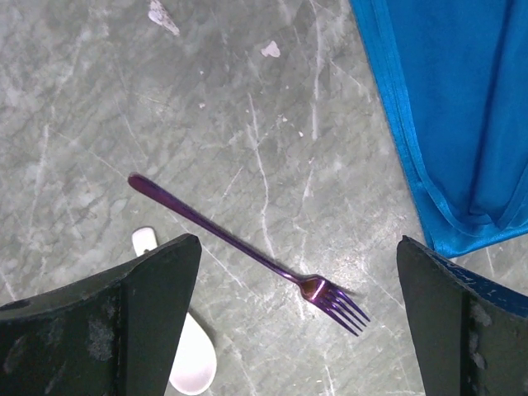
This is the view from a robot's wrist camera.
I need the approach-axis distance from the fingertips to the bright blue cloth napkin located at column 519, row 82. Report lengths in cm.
About 14.6 centimeters.
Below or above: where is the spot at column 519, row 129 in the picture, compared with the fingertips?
The spot at column 519, row 129 appears above the fingertips in the picture.
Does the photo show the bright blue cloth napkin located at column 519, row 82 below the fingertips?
No.
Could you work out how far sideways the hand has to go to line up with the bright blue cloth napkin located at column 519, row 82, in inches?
Something like 6.1 inches right.
